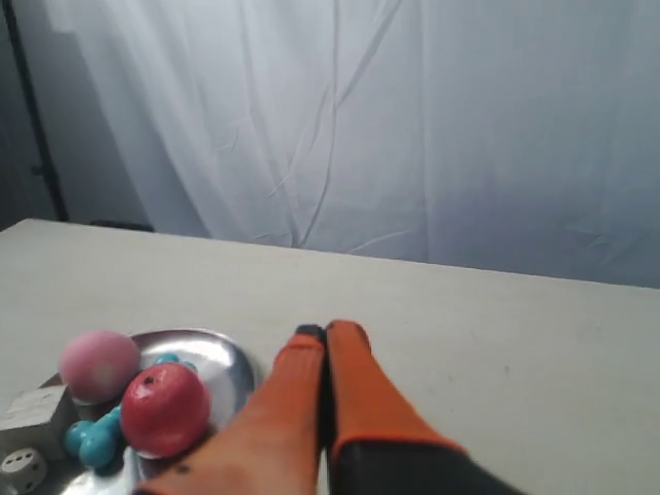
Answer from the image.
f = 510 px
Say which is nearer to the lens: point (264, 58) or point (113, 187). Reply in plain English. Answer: Point (264, 58) sits closer.
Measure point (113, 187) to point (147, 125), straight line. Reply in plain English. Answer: It comes to 0.196m.
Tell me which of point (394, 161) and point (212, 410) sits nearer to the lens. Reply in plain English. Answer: point (212, 410)
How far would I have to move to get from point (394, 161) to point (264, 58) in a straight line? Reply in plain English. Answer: Around 0.264m.
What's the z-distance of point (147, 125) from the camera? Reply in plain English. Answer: Close to 0.978m.
